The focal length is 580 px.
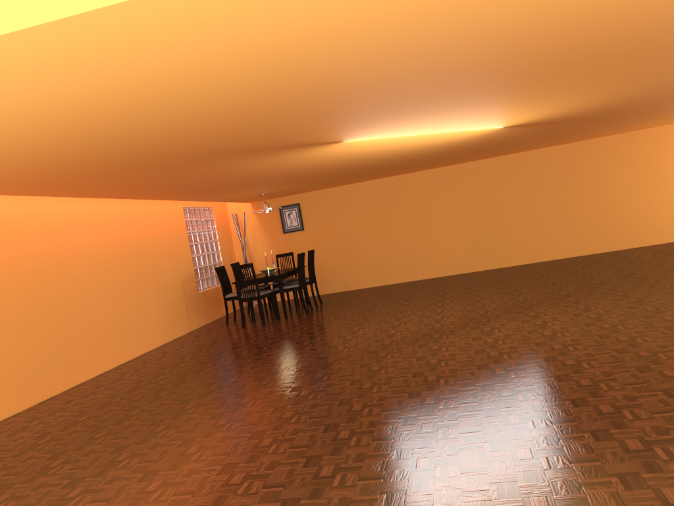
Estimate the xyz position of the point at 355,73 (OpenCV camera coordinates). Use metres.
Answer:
(0.08, -0.81, 2.64)

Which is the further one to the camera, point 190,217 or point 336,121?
point 190,217

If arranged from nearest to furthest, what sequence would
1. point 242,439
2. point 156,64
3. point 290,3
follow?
point 290,3
point 156,64
point 242,439

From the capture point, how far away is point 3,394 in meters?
4.65

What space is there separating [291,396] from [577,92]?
296 centimetres

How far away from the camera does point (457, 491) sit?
217 centimetres

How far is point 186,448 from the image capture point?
10.4ft

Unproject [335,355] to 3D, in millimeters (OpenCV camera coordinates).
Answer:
(-14, 854, 4871)

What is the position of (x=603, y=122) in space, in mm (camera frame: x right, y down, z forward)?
(3058, -1490, 6689)

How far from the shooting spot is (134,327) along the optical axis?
662 centimetres

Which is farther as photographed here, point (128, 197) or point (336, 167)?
point (336, 167)

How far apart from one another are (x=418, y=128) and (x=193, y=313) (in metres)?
4.71

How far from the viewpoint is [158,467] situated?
296 cm

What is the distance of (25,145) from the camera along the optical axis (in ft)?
9.65

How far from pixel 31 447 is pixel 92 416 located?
537 mm

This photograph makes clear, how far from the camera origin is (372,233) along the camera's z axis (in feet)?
31.1

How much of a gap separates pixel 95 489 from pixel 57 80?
75.1 inches

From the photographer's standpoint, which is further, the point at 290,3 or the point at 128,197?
the point at 128,197

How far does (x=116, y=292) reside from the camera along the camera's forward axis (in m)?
6.38

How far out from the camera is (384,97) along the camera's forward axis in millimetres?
3271

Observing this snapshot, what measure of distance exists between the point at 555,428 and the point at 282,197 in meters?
7.58

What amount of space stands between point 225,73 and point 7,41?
2.71 ft

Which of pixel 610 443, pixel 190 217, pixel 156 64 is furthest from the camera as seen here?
pixel 190 217
